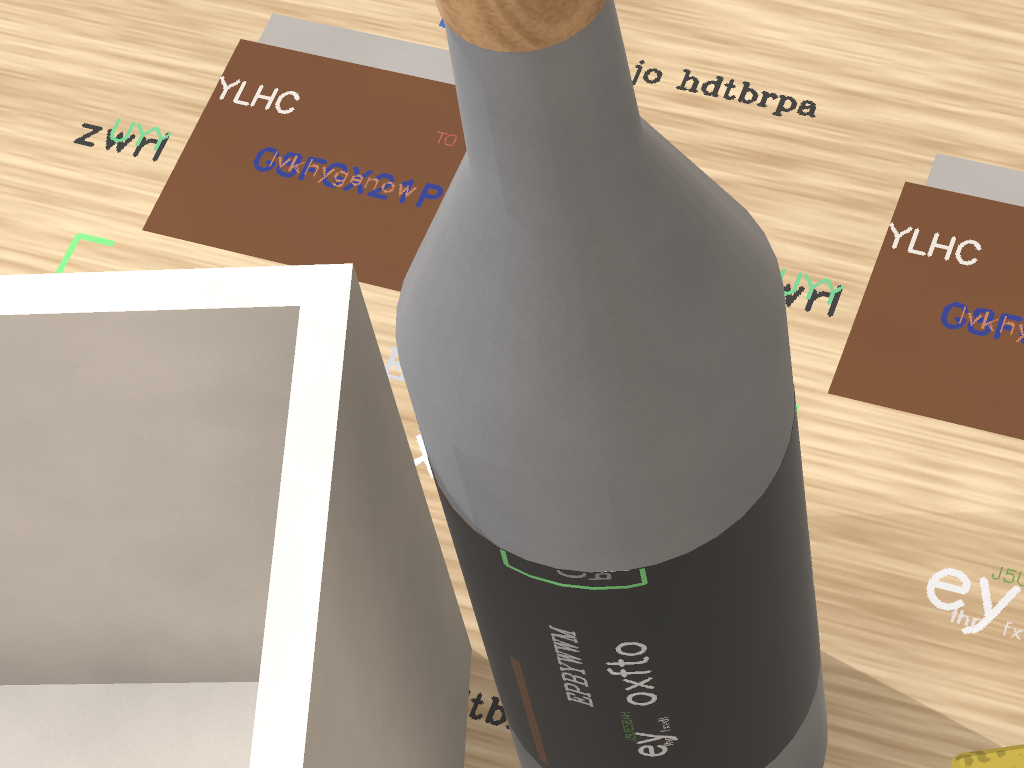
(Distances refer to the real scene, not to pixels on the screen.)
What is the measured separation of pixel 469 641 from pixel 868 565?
0.102m

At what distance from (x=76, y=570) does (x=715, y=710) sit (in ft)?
0.533

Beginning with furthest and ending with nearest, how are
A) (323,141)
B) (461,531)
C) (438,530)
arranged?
(323,141) → (438,530) → (461,531)

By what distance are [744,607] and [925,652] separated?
13.1 centimetres

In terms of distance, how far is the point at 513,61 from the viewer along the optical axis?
0.493m

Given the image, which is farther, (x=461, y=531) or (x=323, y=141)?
(x=323, y=141)

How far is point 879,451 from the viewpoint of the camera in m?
0.770

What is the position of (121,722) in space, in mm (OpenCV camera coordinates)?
(-98, 85, 753)

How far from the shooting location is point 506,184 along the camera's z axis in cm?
52.3

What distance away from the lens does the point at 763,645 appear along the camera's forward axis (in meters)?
0.638

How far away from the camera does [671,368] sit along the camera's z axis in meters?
0.550

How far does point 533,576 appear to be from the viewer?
1.960 feet

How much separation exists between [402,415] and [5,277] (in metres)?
0.191

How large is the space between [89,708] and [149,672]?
19 mm

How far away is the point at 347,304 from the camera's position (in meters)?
0.608

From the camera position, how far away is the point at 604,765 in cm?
66.6

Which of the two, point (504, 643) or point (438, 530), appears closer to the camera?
point (504, 643)

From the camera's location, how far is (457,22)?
1.607ft

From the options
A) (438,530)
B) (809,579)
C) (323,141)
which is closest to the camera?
(809,579)

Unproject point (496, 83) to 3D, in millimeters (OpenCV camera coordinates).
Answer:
(-3, -50, 499)

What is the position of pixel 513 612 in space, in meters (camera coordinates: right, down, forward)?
(0.000, 0.047, 0.619)

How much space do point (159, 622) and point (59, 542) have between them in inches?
1.68
